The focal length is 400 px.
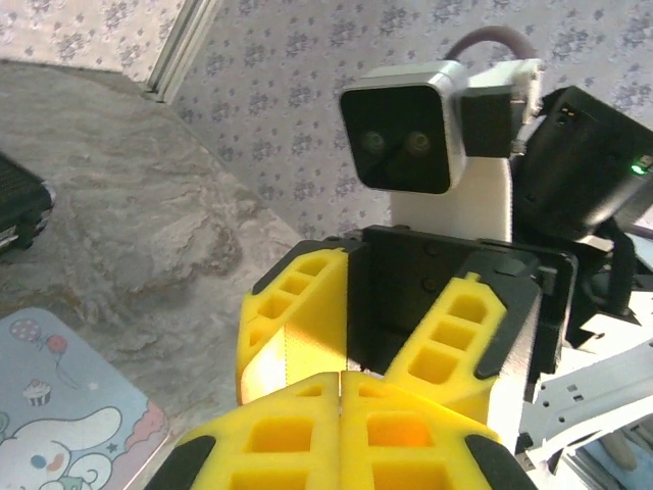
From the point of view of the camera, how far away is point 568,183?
185mm

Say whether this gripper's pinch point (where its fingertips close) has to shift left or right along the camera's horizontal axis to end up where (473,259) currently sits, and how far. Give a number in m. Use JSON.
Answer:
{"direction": "right", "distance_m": 0.047}

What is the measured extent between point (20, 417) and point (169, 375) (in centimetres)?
15.9

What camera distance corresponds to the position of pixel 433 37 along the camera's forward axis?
0.63m

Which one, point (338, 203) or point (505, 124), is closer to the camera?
point (505, 124)

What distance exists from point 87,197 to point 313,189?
0.40 m

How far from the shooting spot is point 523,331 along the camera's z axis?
10.6 centimetres

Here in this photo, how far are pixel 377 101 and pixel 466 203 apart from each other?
0.05 m

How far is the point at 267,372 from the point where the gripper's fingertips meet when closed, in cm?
3.6

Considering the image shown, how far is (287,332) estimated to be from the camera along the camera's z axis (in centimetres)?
12.8

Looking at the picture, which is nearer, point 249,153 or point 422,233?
point 422,233

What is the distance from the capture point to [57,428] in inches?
9.04

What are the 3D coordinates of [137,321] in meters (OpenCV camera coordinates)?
(-0.193, 0.075, 0.395)

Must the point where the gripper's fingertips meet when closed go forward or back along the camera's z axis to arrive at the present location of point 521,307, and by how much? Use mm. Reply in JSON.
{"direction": "forward", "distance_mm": 18}

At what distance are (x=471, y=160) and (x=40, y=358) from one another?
27.4cm

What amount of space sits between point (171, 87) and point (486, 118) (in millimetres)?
823

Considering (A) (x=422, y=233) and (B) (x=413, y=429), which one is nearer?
(B) (x=413, y=429)

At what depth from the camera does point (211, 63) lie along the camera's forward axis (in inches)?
30.45

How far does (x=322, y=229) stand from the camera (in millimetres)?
791

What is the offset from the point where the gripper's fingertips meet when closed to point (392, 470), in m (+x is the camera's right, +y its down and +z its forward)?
(0.007, -0.003, -0.036)

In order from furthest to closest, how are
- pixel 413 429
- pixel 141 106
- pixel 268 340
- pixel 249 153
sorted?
1. pixel 249 153
2. pixel 141 106
3. pixel 268 340
4. pixel 413 429

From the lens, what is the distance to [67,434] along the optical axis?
231mm

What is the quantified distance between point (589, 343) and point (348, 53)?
0.60m

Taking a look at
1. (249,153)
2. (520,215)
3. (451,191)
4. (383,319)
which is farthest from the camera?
(249,153)

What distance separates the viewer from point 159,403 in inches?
13.88

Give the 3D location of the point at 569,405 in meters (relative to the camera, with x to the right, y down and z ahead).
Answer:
(0.231, 0.155, 0.383)

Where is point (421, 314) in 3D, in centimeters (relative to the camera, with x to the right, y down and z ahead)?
(3.7, 2.9, 16.6)
